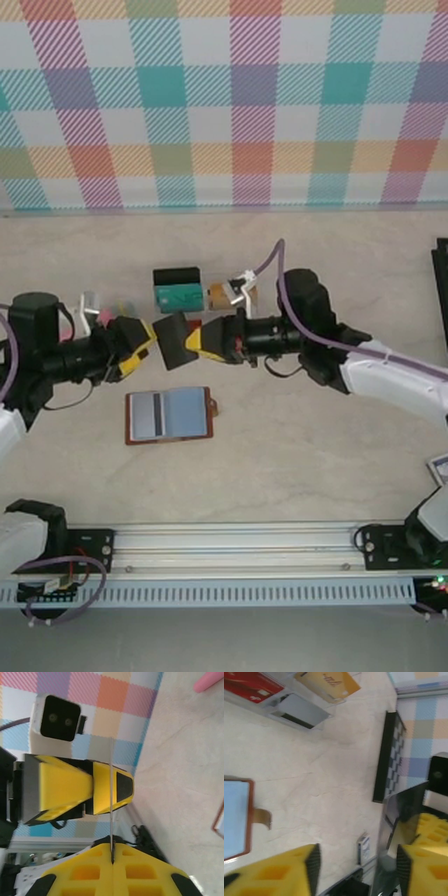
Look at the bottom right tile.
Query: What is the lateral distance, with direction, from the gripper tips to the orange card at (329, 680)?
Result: Left 40 millimeters.
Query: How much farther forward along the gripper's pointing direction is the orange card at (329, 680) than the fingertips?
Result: 236 millimeters.
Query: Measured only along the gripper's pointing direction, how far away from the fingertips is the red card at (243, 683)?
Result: 169 millimeters.
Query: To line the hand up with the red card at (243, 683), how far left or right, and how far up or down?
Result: Left 130 millimeters, up 85 millimeters.
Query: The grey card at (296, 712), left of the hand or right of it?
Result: Left.
